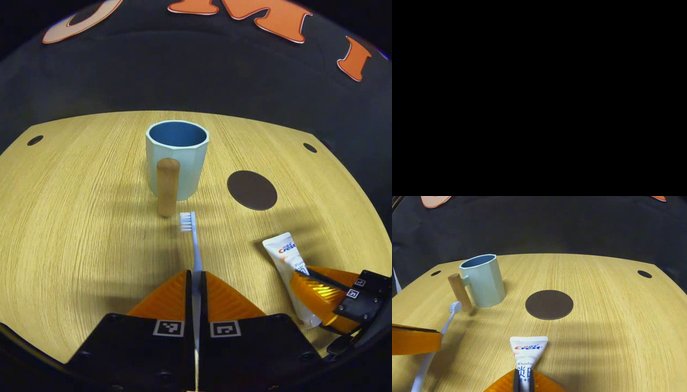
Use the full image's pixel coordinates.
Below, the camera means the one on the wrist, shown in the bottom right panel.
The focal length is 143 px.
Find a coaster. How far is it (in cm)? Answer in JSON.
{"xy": [549, 304], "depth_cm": 27.4}
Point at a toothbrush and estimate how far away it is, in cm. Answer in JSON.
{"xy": [420, 380], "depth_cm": 12.3}
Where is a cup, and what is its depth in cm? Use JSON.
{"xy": [482, 279], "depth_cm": 24.7}
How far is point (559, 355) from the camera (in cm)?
18.8
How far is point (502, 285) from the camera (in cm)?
29.5
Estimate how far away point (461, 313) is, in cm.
29.5
